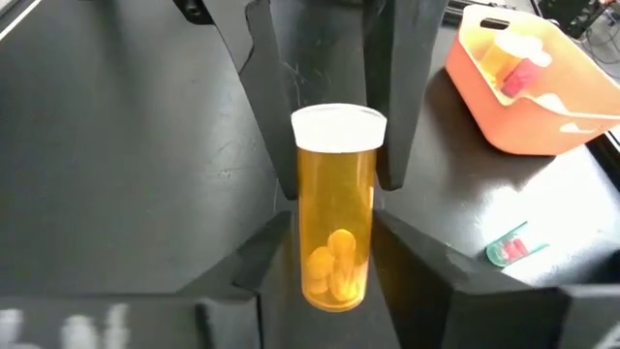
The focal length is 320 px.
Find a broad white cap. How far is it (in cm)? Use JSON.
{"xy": [334, 127], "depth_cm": 8.2}
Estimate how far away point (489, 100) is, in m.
0.350
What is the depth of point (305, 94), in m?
0.356
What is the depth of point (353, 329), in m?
0.221
